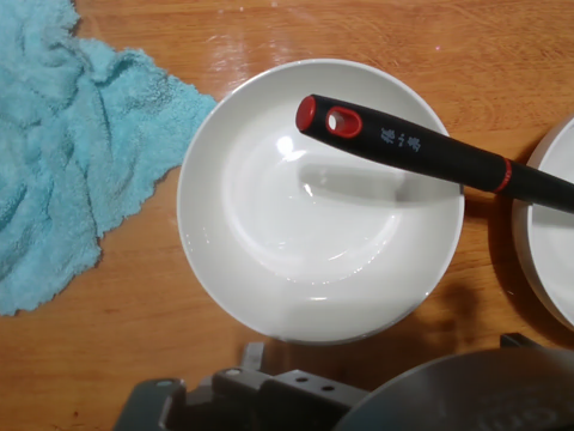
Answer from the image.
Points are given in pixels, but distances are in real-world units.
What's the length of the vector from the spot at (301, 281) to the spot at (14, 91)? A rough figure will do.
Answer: 260 mm
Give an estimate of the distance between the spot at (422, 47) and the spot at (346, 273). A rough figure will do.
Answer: 186 mm
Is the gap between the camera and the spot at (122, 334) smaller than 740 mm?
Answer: yes
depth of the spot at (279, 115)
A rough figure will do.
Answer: 393 mm
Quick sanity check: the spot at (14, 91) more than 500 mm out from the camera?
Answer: no
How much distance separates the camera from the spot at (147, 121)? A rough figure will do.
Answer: 419 mm
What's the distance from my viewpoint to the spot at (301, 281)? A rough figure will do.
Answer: 412 mm
